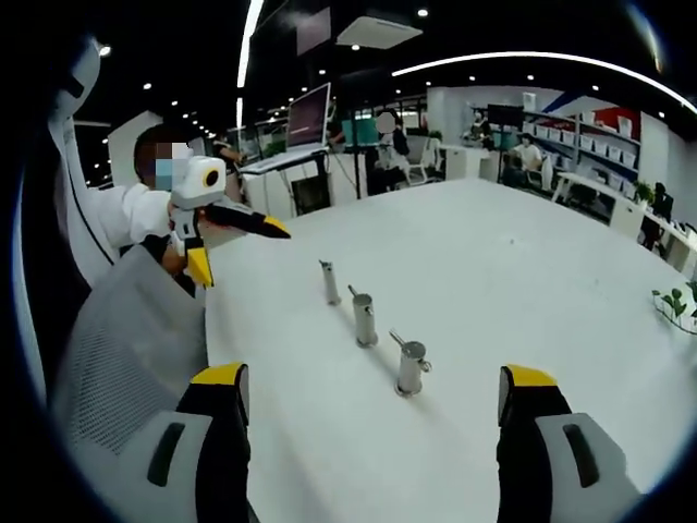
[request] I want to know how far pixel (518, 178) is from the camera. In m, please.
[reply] 3.154 m
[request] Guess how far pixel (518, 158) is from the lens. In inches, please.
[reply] 121.0 in
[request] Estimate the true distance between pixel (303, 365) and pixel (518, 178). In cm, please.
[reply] 438.5 cm
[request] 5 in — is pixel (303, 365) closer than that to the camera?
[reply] nope
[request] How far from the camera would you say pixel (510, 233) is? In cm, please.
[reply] 46.6 cm
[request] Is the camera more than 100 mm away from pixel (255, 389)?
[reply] yep
